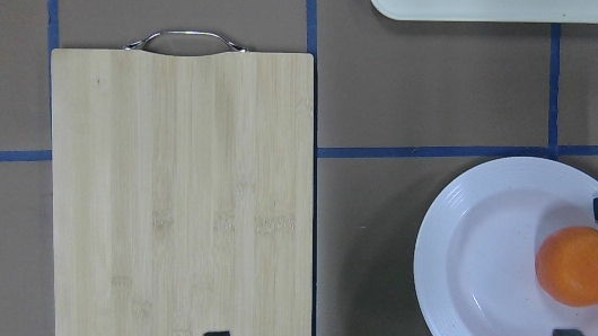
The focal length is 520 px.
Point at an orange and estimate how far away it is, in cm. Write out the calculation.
Position in the image: (580, 264)
Opposite edges: (581, 227), (581, 306)
Span in pixels = 306 - 227 = 79 px
Real span ≈ 7.3 cm
Depth = focal length · real span / span in pixels = 520 · 7.3 / 79 = 48.1 cm
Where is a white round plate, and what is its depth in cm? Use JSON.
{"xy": [490, 315], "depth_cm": 51.4}
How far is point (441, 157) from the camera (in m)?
0.52
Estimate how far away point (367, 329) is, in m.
0.53
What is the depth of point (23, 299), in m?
0.50
